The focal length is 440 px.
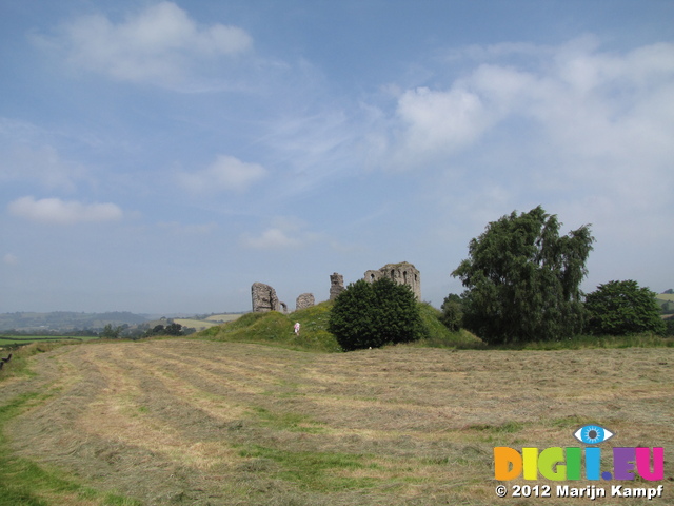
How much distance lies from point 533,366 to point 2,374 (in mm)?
19212

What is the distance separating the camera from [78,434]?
835 cm

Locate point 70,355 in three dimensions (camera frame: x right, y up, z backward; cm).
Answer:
(-1538, -592, -2552)

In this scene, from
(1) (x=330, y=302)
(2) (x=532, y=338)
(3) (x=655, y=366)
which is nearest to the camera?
(3) (x=655, y=366)

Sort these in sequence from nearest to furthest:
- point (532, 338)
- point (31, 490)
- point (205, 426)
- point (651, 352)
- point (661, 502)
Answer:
1. point (661, 502)
2. point (31, 490)
3. point (205, 426)
4. point (651, 352)
5. point (532, 338)

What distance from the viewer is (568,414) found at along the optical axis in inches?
327

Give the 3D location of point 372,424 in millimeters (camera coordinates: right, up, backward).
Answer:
(679, -3294, -8523)

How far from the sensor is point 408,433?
7.79 m

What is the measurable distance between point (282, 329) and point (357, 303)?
27.3 ft

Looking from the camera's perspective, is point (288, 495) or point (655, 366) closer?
point (288, 495)

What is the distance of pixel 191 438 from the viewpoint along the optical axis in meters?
7.93

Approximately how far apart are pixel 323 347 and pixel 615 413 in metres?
21.5

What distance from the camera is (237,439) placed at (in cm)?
780

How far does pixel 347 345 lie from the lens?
89.3 feet

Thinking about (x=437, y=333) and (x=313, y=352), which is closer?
(x=313, y=352)

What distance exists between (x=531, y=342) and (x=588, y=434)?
58.1 ft

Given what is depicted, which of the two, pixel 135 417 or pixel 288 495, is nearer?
pixel 288 495

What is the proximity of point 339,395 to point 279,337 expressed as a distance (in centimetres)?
2063

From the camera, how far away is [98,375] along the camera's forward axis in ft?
54.0

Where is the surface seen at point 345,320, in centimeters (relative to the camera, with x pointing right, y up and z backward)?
(55, -416, -2711)

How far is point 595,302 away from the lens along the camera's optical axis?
29297 millimetres

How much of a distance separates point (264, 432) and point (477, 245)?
63.4 feet

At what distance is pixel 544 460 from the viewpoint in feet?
18.5
